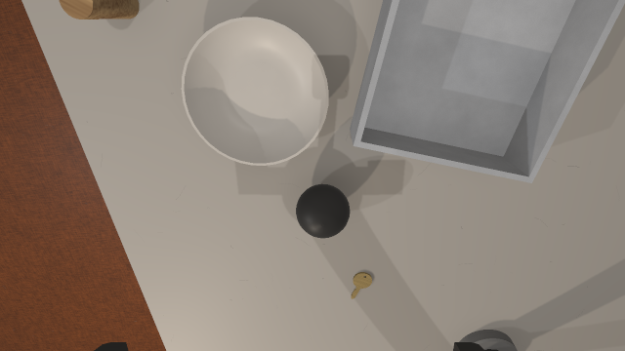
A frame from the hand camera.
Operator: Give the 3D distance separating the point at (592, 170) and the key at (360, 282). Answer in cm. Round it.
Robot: About 33 cm.
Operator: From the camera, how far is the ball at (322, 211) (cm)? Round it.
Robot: About 40 cm.
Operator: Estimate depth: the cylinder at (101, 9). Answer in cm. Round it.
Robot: About 32 cm.
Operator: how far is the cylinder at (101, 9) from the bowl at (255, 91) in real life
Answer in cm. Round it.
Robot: About 16 cm.
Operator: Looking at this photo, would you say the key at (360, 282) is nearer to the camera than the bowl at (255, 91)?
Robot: No.
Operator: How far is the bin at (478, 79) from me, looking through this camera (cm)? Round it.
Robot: About 39 cm.
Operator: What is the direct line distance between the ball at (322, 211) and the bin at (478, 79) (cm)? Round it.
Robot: About 23 cm.
